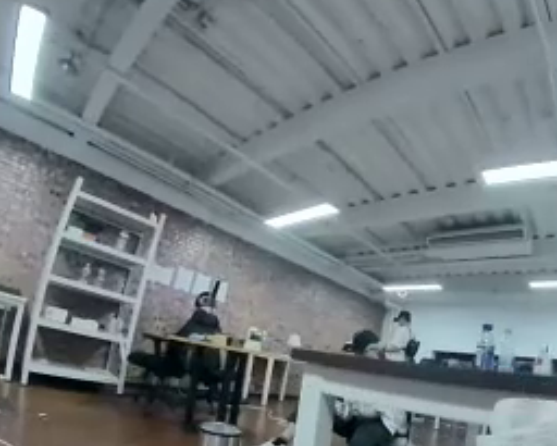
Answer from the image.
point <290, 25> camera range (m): 2.4
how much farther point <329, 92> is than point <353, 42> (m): 0.5
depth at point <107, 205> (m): 3.4
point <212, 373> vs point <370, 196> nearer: point <212, 373>
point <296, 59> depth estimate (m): 2.7
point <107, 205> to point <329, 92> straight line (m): 2.4
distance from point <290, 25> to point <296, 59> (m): 0.3
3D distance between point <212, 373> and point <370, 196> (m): 3.0
